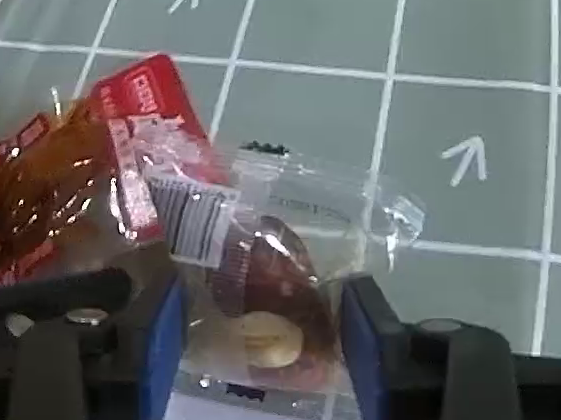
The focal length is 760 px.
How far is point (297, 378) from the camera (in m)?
0.134
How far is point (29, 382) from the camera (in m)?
0.077
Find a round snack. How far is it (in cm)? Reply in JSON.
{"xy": [274, 339], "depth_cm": 13.1}
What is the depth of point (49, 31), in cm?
24.8
